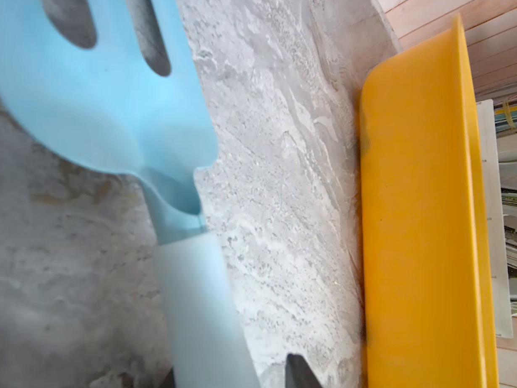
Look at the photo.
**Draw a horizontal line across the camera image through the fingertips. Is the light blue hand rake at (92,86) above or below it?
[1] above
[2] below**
[1]

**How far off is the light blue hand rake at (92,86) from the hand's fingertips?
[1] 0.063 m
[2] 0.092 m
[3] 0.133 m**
[2]

